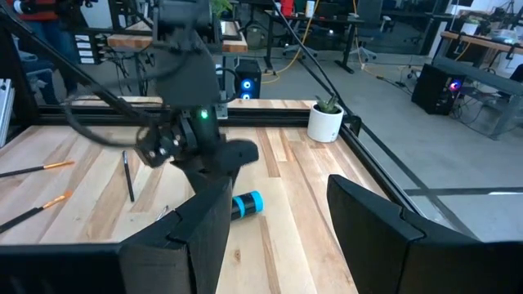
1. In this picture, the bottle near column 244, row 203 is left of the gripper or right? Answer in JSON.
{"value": "left"}
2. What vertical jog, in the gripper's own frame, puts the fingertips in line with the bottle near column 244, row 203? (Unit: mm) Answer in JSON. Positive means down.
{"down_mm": 164}
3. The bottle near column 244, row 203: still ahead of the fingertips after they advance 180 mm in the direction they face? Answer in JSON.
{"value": true}
